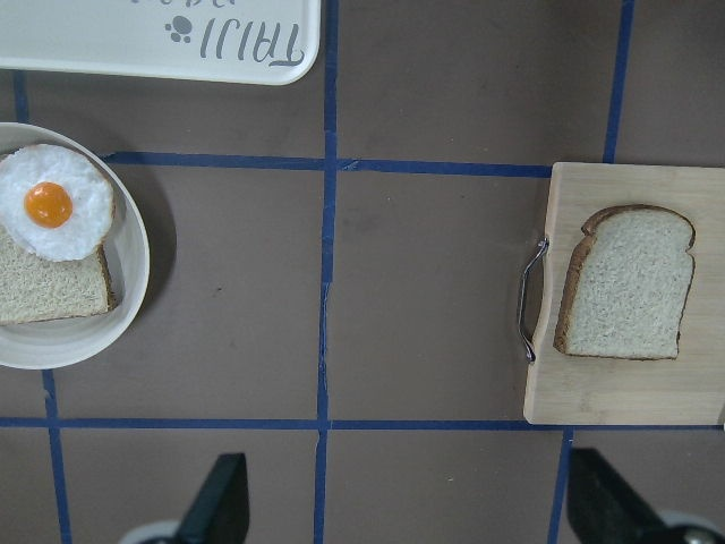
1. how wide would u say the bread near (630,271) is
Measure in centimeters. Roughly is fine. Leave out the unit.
11
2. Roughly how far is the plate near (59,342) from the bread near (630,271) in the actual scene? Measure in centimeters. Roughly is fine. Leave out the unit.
49
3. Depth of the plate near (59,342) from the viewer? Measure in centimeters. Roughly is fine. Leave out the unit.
44
